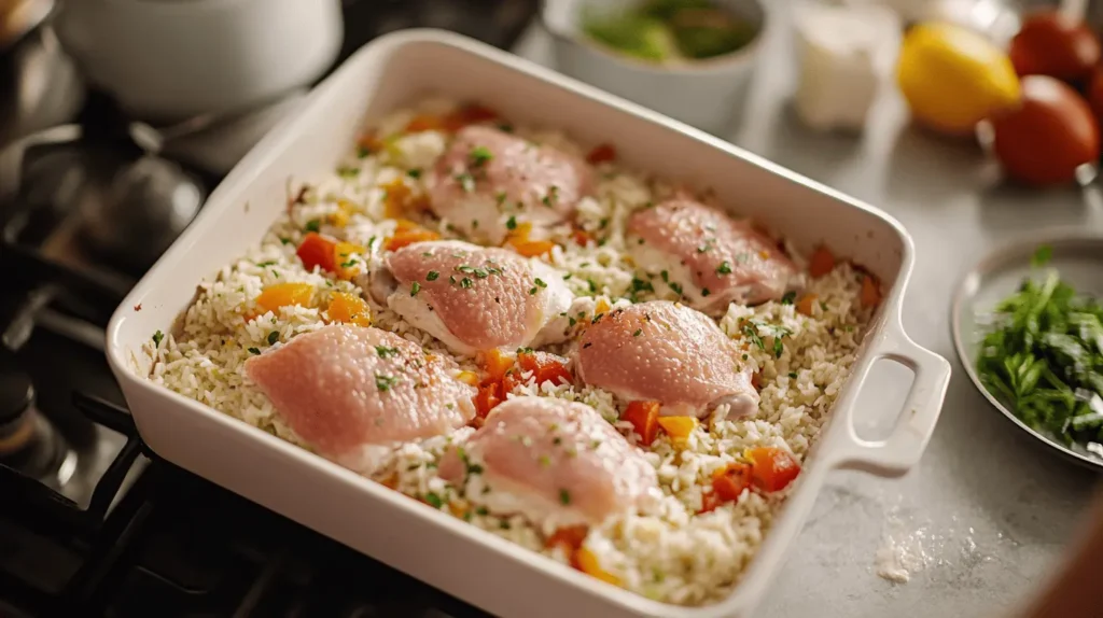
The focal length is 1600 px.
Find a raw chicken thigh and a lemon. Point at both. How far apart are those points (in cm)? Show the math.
Raw chicken thigh: pixel (360, 391), depth ≈ 74.8 cm
Lemon: pixel (954, 78), depth ≈ 100.1 cm
Difference in the image plane ≈ 38.8 cm
Depth difference = 100.1 − 74.8 = 25.3 cm
Total distance = √(difference in the image plane² + depth difference²) = √(38.8² + 25.3²) = 46.3 cm
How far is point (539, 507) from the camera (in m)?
0.724
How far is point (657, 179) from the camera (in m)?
0.908
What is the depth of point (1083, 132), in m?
0.995
